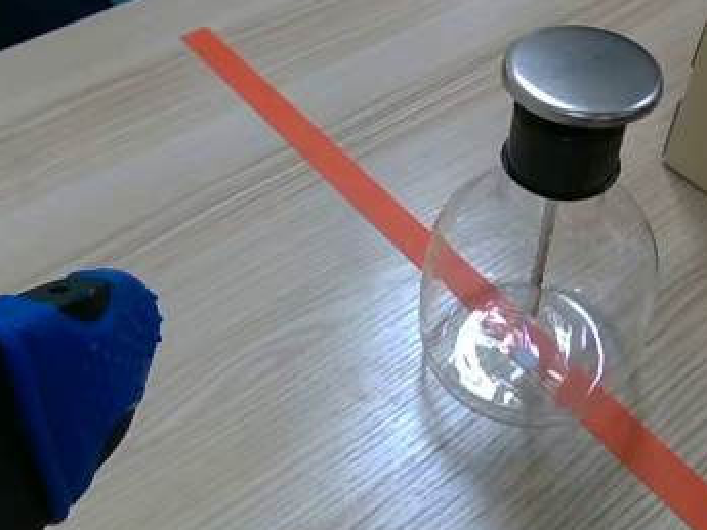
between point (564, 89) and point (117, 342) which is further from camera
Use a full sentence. For point (564, 89) versus point (117, 342), the deeper object is point (564, 89).
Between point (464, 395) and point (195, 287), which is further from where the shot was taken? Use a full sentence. Given point (195, 287) and point (464, 395), the farther one from the lens is point (195, 287).
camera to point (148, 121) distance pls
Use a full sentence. Measured from the camera, point (148, 121) is 47.8 centimetres away.
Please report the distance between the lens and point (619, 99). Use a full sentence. Relative to the camera, point (619, 99) sits at a depth of 23.2 centimetres.
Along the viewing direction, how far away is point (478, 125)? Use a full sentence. From where the picture was taken, point (478, 125) is about 45.6 centimetres away.
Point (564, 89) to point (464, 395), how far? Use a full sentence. Between point (564, 89) and point (464, 395), the distance is 14.1 centimetres.
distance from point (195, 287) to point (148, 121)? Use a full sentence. A straight line from point (195, 287) to point (148, 121) would be 13.3 centimetres long.
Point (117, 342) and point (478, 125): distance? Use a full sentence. The distance of point (117, 342) from point (478, 125) is about 37.6 centimetres.
